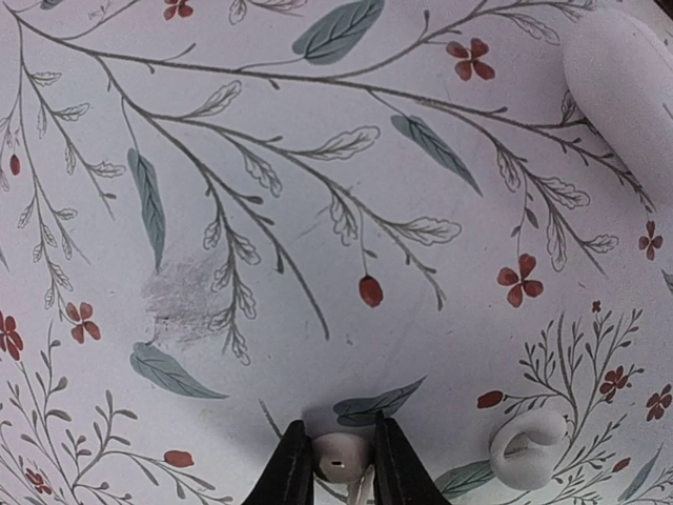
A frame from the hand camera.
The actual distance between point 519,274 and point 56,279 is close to 14.1 cm.
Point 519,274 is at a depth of 8.9 cm.
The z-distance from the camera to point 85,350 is 9.4 cm.
